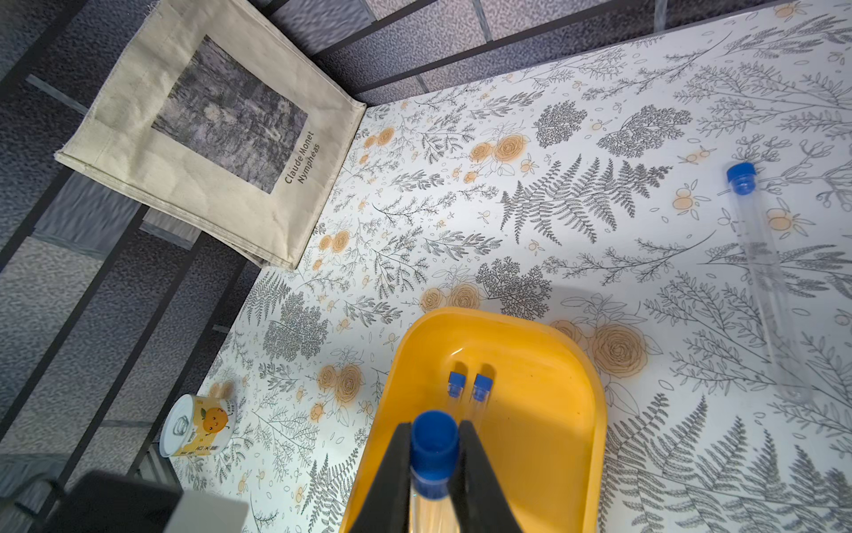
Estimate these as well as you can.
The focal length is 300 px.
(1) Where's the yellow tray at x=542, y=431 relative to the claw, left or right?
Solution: Right
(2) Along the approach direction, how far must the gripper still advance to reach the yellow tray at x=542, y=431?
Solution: About 0.097 metres
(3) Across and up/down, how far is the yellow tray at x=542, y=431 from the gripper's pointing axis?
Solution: 0.089 metres to the right, then 0.127 metres down
